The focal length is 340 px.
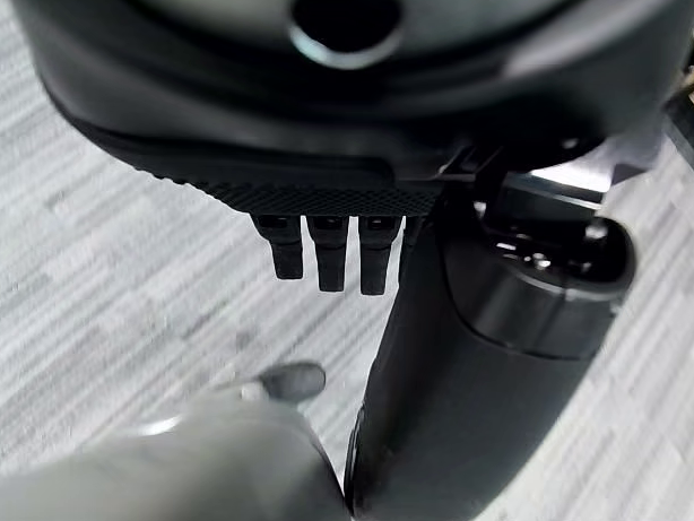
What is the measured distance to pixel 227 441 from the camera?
162 mm

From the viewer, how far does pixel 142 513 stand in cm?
11.8

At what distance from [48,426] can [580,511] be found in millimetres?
865

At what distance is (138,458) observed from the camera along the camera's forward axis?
0.158 m

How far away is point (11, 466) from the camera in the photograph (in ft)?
1.495

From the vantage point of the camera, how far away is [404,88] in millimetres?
47

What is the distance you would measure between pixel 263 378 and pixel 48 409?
290 millimetres

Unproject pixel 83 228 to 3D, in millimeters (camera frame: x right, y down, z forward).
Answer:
(-397, -47, 538)

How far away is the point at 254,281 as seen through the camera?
0.561 meters

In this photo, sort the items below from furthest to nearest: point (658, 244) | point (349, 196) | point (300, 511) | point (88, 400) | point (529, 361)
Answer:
point (658, 244) > point (88, 400) > point (300, 511) > point (349, 196) > point (529, 361)

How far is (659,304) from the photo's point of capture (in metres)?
0.734

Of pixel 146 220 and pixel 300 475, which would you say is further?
pixel 146 220

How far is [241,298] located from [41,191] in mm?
336

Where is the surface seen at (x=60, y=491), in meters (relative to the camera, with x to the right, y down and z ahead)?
(-0.123, 0.099, 0.146)

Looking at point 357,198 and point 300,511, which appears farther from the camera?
point 300,511

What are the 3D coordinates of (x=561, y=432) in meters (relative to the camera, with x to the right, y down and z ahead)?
(0.392, 0.314, 0.596)

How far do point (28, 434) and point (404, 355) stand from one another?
63.9 cm

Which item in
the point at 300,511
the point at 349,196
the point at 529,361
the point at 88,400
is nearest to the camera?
the point at 529,361

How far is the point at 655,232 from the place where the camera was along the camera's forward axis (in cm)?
77.7

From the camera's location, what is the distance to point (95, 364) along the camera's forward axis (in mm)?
500

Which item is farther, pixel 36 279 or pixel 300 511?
pixel 36 279

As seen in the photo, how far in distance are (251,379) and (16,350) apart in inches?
12.65

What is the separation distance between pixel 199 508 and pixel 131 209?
550mm
